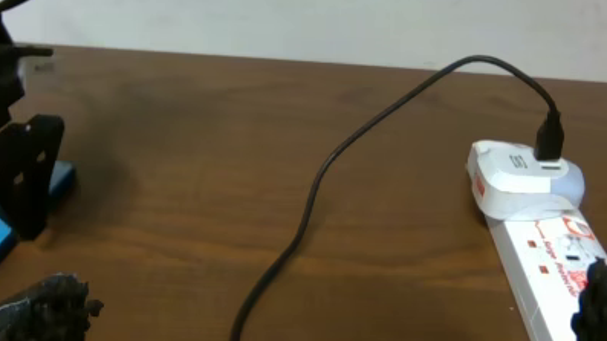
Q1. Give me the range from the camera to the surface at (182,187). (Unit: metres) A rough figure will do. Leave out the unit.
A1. 0.40

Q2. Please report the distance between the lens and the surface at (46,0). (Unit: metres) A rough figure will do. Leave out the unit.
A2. 0.60

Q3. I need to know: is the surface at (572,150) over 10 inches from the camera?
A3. yes

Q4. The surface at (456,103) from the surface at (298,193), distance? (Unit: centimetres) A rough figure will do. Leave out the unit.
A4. 24

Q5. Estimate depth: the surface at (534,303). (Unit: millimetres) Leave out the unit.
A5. 289

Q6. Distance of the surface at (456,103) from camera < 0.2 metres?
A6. no

